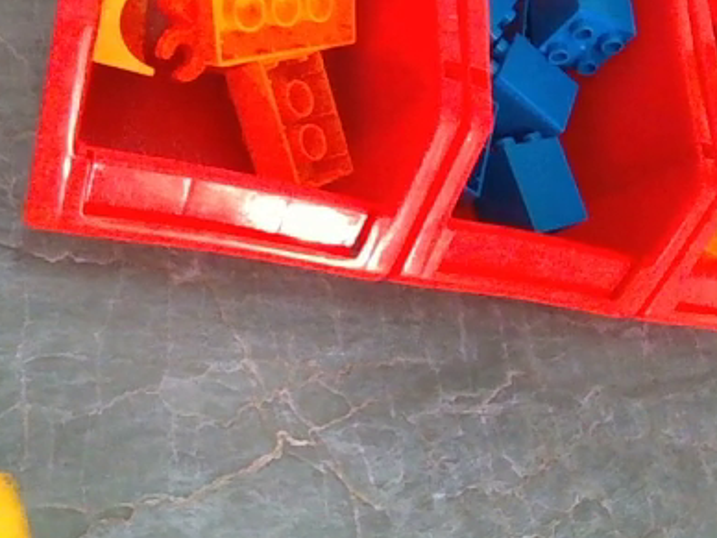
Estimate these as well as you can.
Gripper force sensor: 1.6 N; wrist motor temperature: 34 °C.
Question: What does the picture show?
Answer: Red bins holding orange, yellow and blue toy bricks sit on a grey, veined surface.

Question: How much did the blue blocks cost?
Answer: Can't tell from the photo.

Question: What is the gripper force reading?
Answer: 1.6 N

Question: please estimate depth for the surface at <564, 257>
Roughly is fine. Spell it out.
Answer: Two hundred eighty-two millimetres.

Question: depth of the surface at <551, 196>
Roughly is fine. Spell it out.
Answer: Two hundred ninety-nine millimetres.

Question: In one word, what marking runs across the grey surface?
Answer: Veins

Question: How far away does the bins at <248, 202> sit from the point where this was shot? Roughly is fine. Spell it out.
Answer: Two hundred twenty-eight millimetres.

